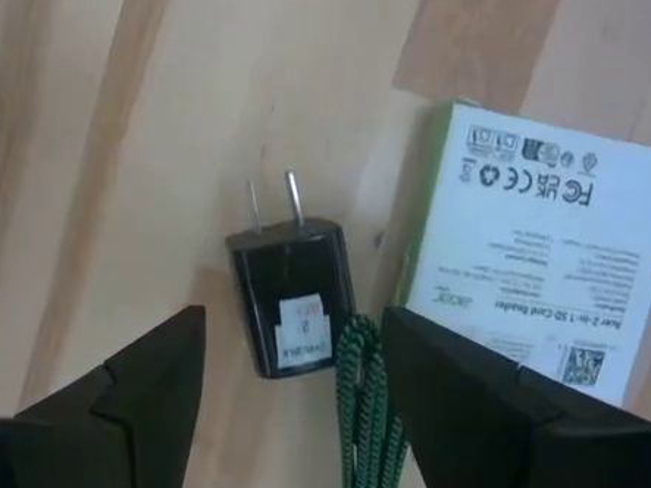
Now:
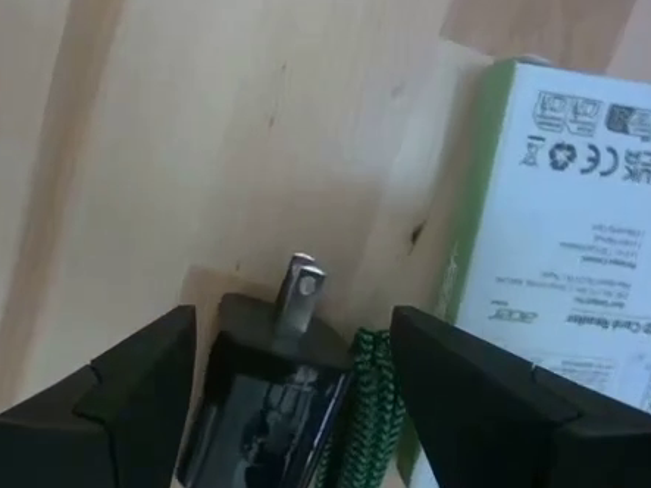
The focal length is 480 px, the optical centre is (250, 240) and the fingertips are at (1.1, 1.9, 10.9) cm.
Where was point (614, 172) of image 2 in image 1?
[529, 190]
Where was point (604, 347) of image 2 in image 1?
[525, 329]
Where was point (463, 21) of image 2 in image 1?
[409, 72]
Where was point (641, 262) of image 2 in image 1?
[551, 261]
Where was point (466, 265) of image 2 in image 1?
[416, 257]
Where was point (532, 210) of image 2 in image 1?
[467, 217]
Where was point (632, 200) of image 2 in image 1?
[542, 212]
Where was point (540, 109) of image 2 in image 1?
[472, 139]
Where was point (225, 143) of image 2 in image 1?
[226, 166]
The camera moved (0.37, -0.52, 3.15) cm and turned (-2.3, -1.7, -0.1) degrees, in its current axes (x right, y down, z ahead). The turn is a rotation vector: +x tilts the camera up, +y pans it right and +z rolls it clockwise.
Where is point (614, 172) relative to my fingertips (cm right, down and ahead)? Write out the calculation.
Match in image 1: (529, 190)
Lens distortion: small
Corrected for the turn = (529, 190) rotated by (2.3, 1.7, 0.1) degrees = (550, 170)
Disparity in x = 550 - 614 = -64 px
Pixels from centre = 550 - 250 = 300 px
Depth = (focal length * move right - pixels from centre * move ahead) / disparity = (480 * 0.37 - 300 * 3.15) / (-64) = (177.6 - 945) / (-64) = -767.4 / (-64) = 12.0 cm
Right of the camera = (x - centre x) * depth / focal length = (614 - 250) * 12.0 / 480 = 9.1 cm
Down from the camera = (y - centre y) * depth / focal length = (172 - 240) * 12.0 / 480 = -1.7 cm
From the fingertips = (right, down, depth) - fingertips = (9.1, -1.7, 12.0) - (1.1, 1.9, 10.9) = (8.0, -3.6, 1.1) cm
Between the fingers? no
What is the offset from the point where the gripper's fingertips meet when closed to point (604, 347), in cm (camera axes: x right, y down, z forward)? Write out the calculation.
Match in image 1: (525, 329)
Lens distortion: small
Corrected for the turn = (525, 329) rotated by (2.3, 1.7, 0.1) degrees = (542, 311)
Disparity in x = 542 - 604 = -62 px
Pixels from centre = 542 - 250 = 292 px
Depth = (focal length * move right - pixels from centre * move ahead) / disparity = (480 * 0.37 - 292 * 3.15) / (-62) = (177.6 - 919.8) / (-62) = -742.2 / (-62) = 12.0 cm
Right of the camera ~ 9.0 cm
Down from the camera ~ 2.7 cm
From the fingertips = (right, down, depth) - fingertips = (9.0, 2.7, 12.0) - (1.1, 1.9, 10.9) = (7.9, 0.8, 1.1) cm
Between the fingers? no
